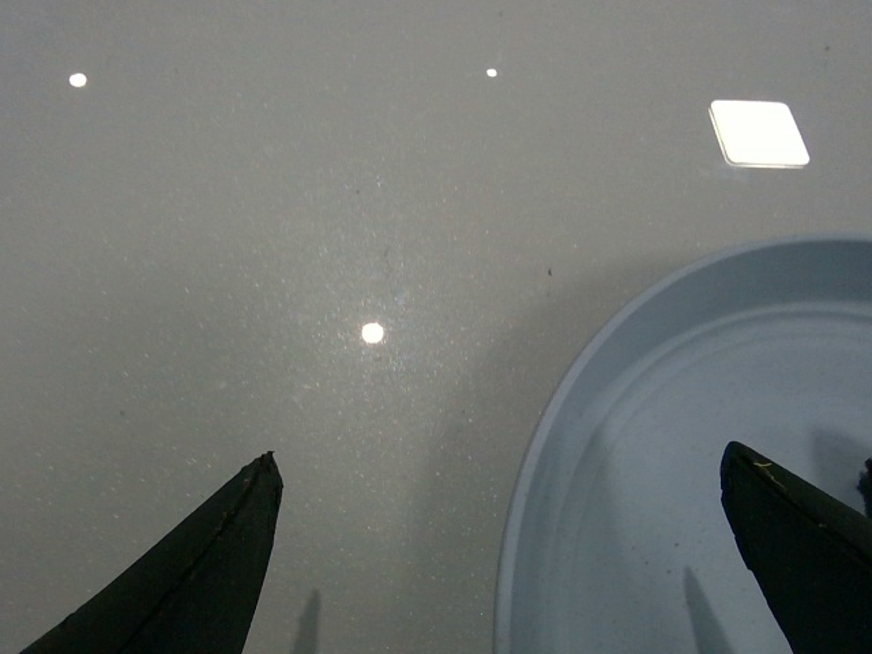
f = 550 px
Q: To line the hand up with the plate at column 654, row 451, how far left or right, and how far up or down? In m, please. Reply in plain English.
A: 0.047 metres right and 0.026 metres down in the end effector's frame.
